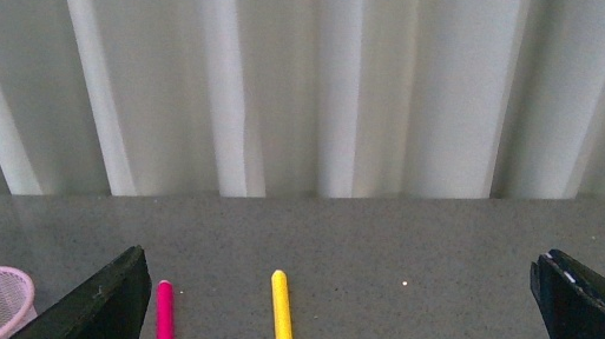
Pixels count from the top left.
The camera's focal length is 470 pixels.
What do the fingertips have to move, sideways, up/down and forward/back, to reach the pink pen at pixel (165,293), in millimetres? Digits only. Count left and up and forward as positive.
Answer: (+143, -296, +274)
How far should the end effector advance along its axis to be level with the yellow marker, in millimetres? Digits only.
Answer: 231
As seen by the hand camera, should the hand move up or down to line up on the yellow marker?
Answer: down
The yellow marker left of the gripper?
Answer: Yes.
